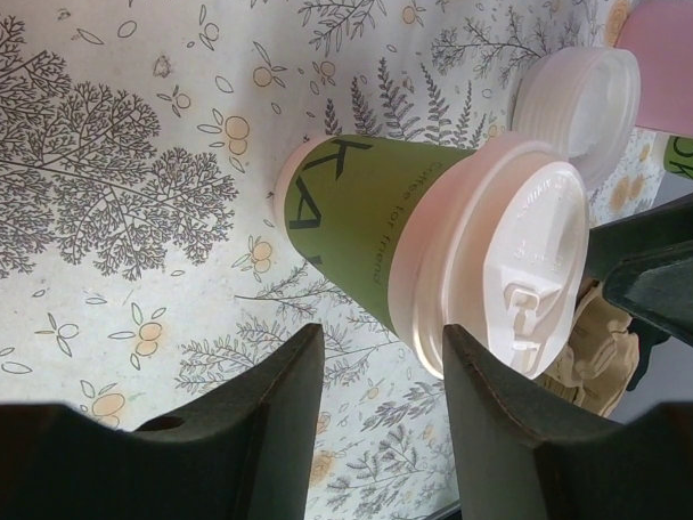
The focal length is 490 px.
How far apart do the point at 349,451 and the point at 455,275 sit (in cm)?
24.0

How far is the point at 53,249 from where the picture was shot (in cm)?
18.8

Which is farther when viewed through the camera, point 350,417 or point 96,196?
point 350,417

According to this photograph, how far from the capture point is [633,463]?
37 millimetres

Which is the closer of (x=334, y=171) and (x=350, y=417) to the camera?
(x=334, y=171)

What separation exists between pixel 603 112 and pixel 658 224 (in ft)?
0.533

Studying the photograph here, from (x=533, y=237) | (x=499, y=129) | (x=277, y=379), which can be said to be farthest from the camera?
(x=499, y=129)

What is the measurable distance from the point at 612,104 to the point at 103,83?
30.7 cm

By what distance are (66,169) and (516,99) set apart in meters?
0.268

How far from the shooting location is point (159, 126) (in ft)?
0.639

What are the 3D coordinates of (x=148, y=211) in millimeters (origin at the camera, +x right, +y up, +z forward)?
(-78, 19, 204)

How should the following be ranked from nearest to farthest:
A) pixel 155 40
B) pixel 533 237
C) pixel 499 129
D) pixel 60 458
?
pixel 60 458, pixel 533 237, pixel 155 40, pixel 499 129

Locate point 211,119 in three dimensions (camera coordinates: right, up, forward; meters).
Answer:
(-0.054, 0.057, 0.206)

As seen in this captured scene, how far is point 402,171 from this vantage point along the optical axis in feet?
0.577

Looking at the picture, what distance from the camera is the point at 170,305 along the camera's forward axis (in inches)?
8.82

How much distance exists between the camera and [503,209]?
0.479ft

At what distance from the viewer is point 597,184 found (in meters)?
0.342

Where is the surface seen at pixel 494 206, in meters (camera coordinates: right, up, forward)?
(0.045, 0.016, 0.147)

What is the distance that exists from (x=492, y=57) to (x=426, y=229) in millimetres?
194

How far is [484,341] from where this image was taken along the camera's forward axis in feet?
0.507

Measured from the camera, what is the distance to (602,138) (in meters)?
0.337

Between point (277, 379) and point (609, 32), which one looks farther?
point (609, 32)

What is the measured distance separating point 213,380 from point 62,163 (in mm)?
124
